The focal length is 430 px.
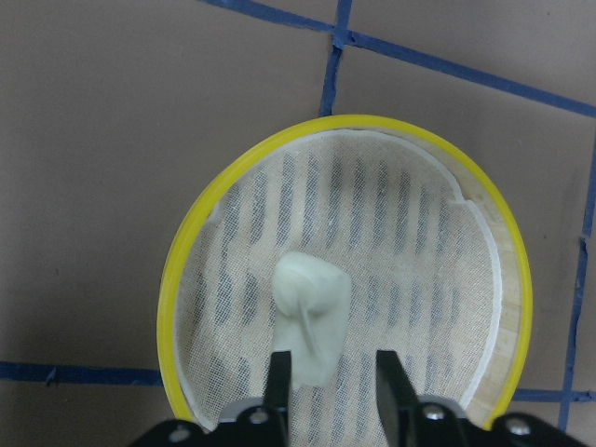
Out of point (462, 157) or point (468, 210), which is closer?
point (462, 157)

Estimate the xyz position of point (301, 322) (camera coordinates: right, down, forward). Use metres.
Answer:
(0.000, 0.057, 0.251)

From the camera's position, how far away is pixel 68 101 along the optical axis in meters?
0.25

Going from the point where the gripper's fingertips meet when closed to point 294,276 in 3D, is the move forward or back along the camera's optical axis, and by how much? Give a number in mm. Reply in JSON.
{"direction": "forward", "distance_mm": 92}

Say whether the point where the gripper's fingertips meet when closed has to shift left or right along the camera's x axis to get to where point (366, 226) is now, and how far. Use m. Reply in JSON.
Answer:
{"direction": "right", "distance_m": 0.031}

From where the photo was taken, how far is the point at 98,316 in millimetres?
256

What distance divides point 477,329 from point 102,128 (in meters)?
0.27

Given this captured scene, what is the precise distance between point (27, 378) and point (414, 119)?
29.7 cm

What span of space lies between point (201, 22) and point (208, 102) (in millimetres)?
50

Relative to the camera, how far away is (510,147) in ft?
1.10

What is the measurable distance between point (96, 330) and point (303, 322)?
123 mm

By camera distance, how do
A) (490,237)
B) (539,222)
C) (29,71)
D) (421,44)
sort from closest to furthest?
(29,71)
(490,237)
(421,44)
(539,222)

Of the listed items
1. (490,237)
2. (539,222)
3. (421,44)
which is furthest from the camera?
(539,222)

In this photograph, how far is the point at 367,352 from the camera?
0.28 metres

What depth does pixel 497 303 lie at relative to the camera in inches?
11.15

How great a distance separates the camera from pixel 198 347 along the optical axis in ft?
0.81

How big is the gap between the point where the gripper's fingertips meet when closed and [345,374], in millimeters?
128

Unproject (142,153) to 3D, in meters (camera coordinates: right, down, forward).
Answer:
(-0.096, -0.044, 0.261)

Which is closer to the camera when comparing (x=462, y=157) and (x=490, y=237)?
(x=462, y=157)

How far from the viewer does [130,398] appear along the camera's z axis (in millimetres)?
261

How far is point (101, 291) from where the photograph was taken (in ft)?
0.84

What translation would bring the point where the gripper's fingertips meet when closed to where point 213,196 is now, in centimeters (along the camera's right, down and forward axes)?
(-5.7, -7.3, 6.2)

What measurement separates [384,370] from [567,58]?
33.8 centimetres

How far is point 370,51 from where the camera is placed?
0.991 feet

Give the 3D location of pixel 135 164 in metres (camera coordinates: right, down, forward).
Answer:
(-0.099, -0.037, 0.260)

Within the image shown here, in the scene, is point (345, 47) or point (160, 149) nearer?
point (160, 149)

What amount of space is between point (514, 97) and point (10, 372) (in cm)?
39.0
